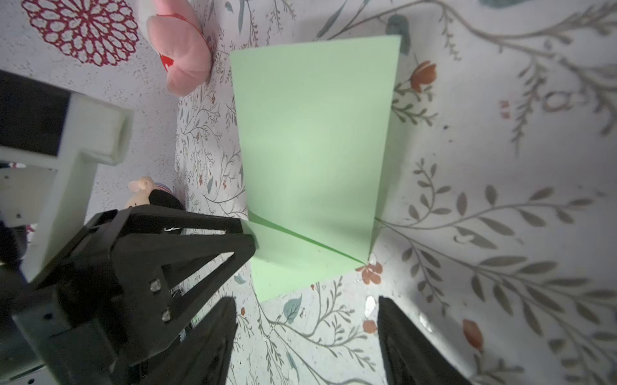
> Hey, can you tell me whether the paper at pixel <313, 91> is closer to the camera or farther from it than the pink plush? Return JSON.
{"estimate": "closer"}
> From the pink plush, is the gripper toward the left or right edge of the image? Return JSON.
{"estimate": "right"}
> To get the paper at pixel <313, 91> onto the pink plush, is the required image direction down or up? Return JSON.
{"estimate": "up"}
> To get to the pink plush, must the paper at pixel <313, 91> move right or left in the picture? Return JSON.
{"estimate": "left"}
